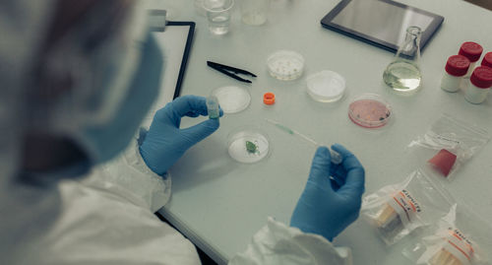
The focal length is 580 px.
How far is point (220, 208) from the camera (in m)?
0.79
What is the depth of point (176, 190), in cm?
81.3
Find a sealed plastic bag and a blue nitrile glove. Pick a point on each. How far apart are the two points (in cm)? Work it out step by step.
Sealed plastic bag: pixel (405, 206), depth ≈ 74.7 cm
Blue nitrile glove: pixel (330, 194), depth ≈ 74.3 cm
Offset in the image plane ≈ 9.9 cm
Depth offset = 74.7 - 74.3 = 0.4 cm
Straight-line distance = √(offset in the image plane² + depth offset²) = √(9.9² + 0.4²) = 9.9 cm
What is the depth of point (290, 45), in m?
1.02
